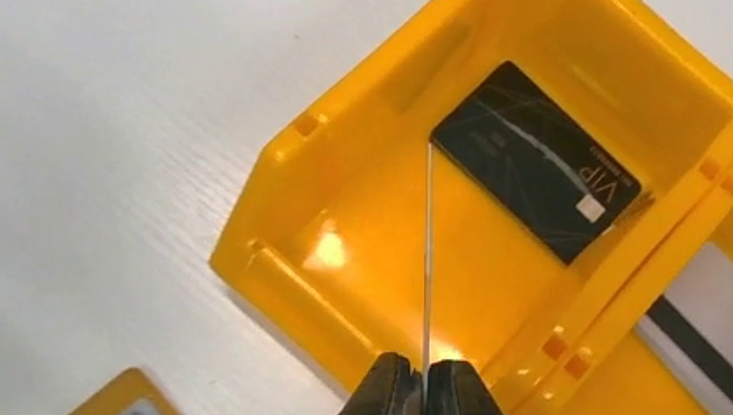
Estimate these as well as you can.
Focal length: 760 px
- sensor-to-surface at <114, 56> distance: 35.3 cm.
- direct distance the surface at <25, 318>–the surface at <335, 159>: 14.5 cm.
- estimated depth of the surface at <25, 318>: 31.9 cm.
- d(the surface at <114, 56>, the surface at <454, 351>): 20.0 cm.
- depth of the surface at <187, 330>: 31.9 cm.
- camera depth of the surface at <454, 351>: 31.6 cm.
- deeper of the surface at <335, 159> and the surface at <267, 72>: The surface at <267, 72>.
